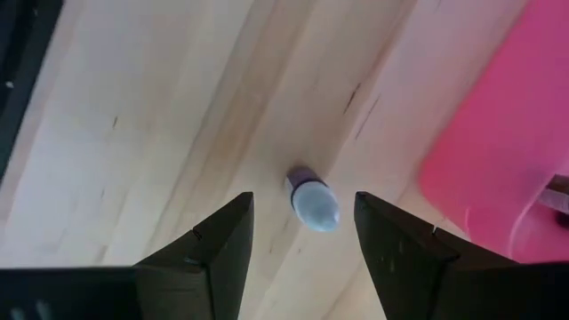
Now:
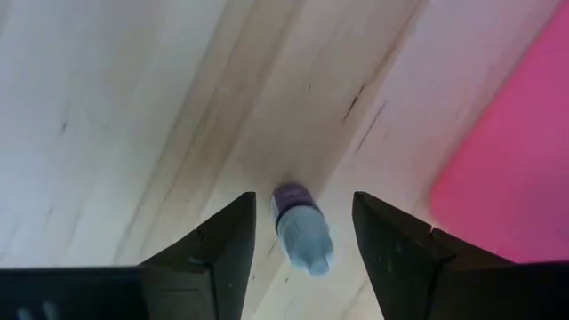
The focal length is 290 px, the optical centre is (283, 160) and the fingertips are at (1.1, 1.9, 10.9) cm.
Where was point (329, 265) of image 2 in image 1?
[337, 223]
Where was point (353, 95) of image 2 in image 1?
[351, 92]
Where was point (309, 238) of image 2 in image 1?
[320, 203]
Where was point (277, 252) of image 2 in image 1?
[292, 222]
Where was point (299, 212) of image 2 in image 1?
[309, 186]
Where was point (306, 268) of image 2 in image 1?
[319, 227]
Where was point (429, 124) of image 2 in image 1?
[417, 113]
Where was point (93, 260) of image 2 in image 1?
[132, 244]
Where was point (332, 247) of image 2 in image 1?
[338, 209]
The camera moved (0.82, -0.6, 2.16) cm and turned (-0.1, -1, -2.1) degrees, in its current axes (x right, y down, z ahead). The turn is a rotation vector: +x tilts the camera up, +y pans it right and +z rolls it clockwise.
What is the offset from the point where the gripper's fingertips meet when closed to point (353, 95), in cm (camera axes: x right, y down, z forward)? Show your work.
In image 1: (351, 92)
Lens distortion: small
Corrected for the turn = (351, 92) rotated by (0.1, 1, 2.1) degrees = (359, 94)
Disparity in x = 359 − 353 = 6 px, too small to triangulate
Estimated depth ≈ 11.9 cm
Right of the camera = (x − centre x) × depth / focal length = (353 − 283) × 11.9 / 290 = 2.9 cm
Down from the camera = (y − centre y) × depth / focal length = (95 − 160) × 11.9 / 290 = -2.7 cm
From the fingertips = (right, down, depth) − fingertips = (2.9, -2.7, 11.9) − (1.1, 1.9, 10.9) = (1.8, -4.6, 1.0) cm
If I closed now, would that point be between the fingertips? no
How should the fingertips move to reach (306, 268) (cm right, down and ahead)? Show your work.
In image 1: (319, 227)
Lens distortion: small
Corrected for the turn = (319, 227) rotated by (0.1, 1, 2.1) degrees = (322, 228)
Disparity in y = 228 − 268 = -40 px
Pixels from centre = 228 − 160 = 68 px
Depth = (focal length × move down − pixels from centre × move ahead) / disparity = (290 × (-0.6) − 68 × 2.16) / (-40) = (-174 − 146.88) / (-40) = -320.88 / (-40) = 8.0 cm
Right of the camera = (x − centre x) × depth / focal length = (306 − 283) × 8.0 / 290 = 0.6 cm
Down from the camera = (y − centre y) × depth / focal length = (268 − 160) × 8.0 / 290 = 3.0 cm
From the fingertips = (right, down, depth) − fingertips = (0.6, 3.0, 8.0) − (1.1, 1.9, 10.9) = (-0.5, 1.1, -2.9) cm
If I closed now, would that point be between the fingertips? maybe
